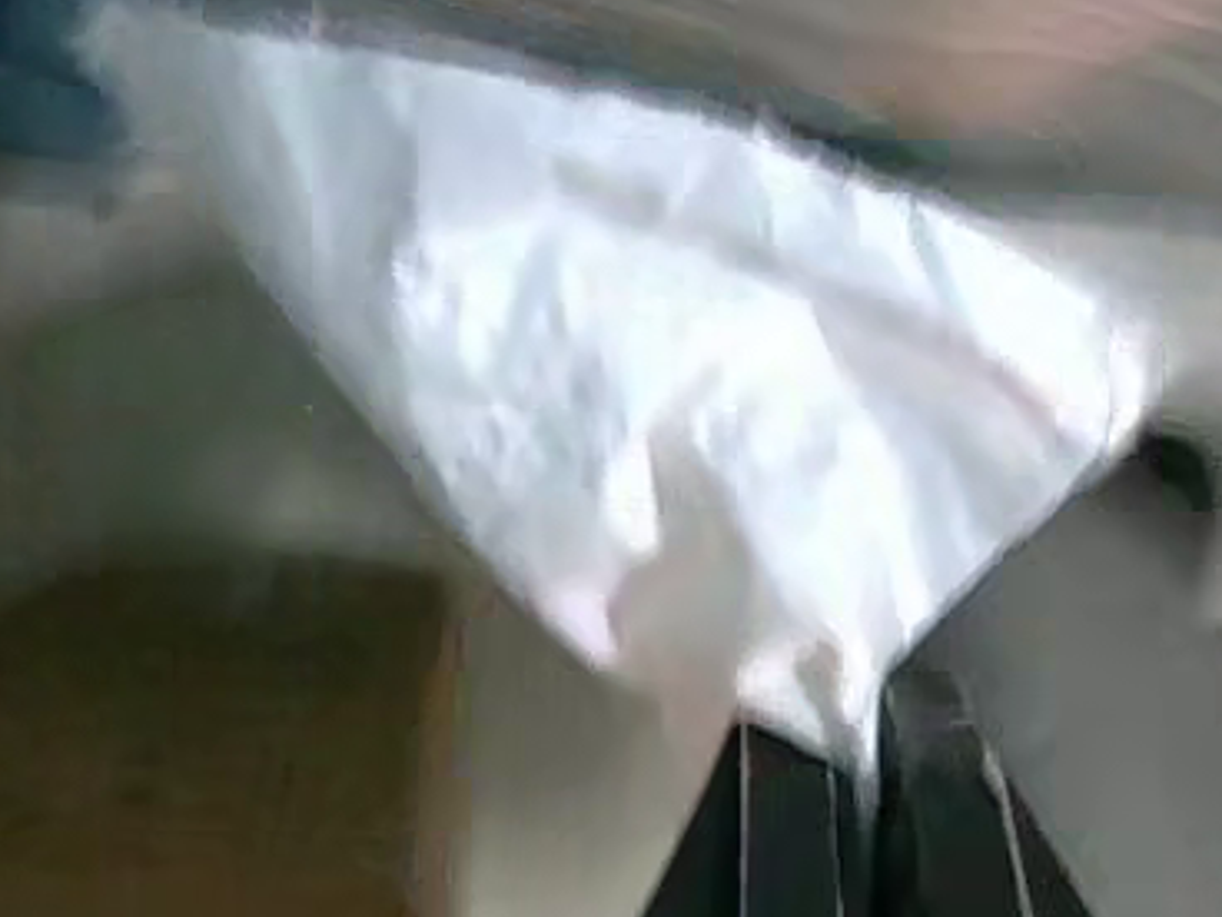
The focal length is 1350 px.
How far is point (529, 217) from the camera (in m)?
0.10
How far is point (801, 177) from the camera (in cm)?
10.6
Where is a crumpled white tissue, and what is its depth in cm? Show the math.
Location: (675, 403)
Edges: (479, 553), (661, 108)
Size in the image = √((661 - 479)² + (553 - 108)²) = 481 px
Real size ≈ 3.8 cm
Depth = focal length · real size / size in the image = 1350 · 3.8 / 481 = 10.7 cm
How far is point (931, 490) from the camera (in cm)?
10.0
